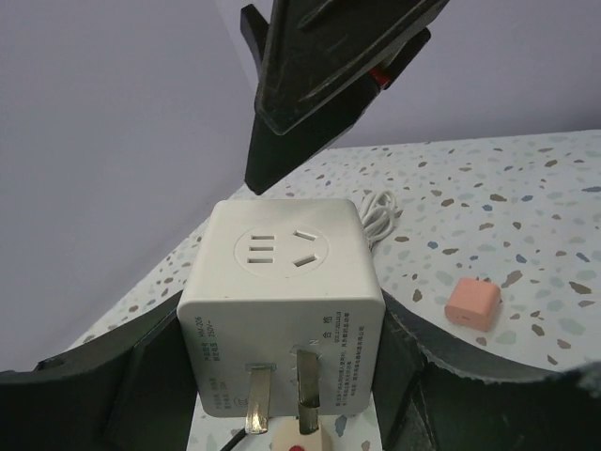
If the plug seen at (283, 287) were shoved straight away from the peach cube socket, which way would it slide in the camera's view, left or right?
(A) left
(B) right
A
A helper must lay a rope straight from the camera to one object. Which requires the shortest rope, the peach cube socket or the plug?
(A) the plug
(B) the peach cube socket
A
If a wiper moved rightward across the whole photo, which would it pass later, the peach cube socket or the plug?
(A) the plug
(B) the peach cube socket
B
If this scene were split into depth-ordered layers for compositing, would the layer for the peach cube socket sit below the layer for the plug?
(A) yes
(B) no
A
